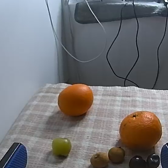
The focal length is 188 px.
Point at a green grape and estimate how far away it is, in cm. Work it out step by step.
Pixel: (61, 146)
Edge pixels: (51, 147), (71, 147)
Span in pixels = 71 − 51 = 20 px
True span ≈ 3.4 cm
Depth = focal length × true span ÷ span in pixels = 188 × 3.4 ÷ 20 = 32.0 cm
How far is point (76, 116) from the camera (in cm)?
40.5
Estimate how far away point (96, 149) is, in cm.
32.2
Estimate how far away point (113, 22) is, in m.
0.659
